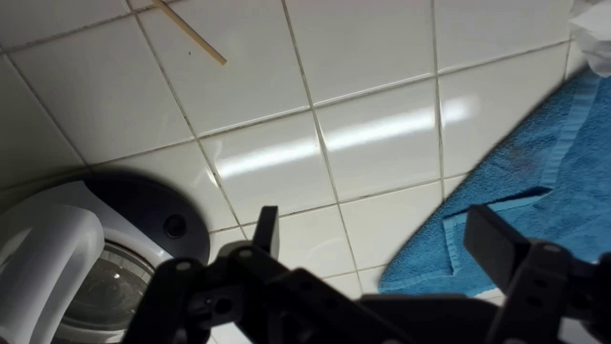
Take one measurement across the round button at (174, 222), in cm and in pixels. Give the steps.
Physical size ≈ 2.4 cm
Opposite edges: (174, 214), (174, 238)
Apparent size = 238 − 214 = 24 px
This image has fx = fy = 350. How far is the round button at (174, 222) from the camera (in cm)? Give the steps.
Depth = focal length × physical size / apparent size = 350 × 2.4 / 24 = 35.0 cm
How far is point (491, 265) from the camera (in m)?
0.139
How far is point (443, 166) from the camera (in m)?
0.353
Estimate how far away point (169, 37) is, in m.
0.275
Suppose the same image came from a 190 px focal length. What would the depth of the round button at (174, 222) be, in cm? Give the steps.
Depth = focal length × physical size / apparent size = 190 × 2.4 / 24 = 19.0 cm
